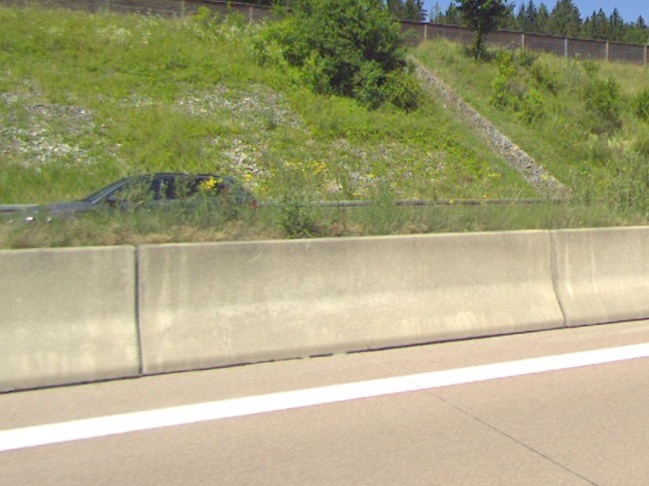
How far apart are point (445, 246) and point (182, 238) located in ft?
6.85

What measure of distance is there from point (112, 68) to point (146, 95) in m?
2.32

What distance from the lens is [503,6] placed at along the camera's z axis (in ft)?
156

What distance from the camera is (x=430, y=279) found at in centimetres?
660

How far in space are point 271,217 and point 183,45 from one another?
115 feet

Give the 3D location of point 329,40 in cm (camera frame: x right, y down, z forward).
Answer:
(26, -955, 3946)

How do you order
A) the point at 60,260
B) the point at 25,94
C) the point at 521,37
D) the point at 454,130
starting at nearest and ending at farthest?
the point at 60,260
the point at 25,94
the point at 454,130
the point at 521,37

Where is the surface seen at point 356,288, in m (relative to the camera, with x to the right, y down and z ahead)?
(0.26, 0.33, 6.36)

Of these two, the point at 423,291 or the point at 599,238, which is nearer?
the point at 423,291

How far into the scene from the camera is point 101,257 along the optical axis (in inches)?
225

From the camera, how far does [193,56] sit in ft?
130

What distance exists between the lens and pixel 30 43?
37878 millimetres

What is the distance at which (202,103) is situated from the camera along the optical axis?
35.7 m

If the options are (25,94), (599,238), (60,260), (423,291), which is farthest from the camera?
(25,94)

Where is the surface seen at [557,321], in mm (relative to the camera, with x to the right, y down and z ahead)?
(1979, 655, 6742)

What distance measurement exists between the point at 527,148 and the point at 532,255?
3274cm

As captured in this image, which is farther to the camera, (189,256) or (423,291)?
(423,291)

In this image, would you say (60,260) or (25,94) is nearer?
(60,260)

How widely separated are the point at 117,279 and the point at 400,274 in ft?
6.94

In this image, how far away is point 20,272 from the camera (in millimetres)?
5562

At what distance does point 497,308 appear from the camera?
6711 mm

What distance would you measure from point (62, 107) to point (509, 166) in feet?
61.3

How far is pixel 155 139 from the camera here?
3151 cm
